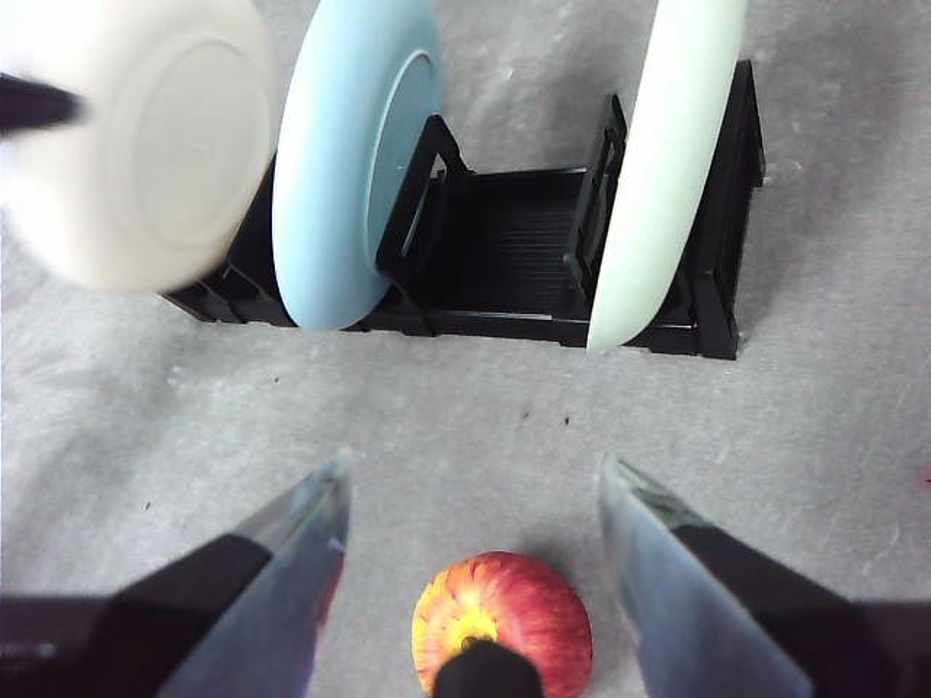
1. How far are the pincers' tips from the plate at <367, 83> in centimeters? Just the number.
20.9
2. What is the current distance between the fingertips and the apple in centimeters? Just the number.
14.0
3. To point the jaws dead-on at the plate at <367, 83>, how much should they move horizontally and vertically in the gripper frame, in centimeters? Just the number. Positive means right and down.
[-4.7, -7.6]
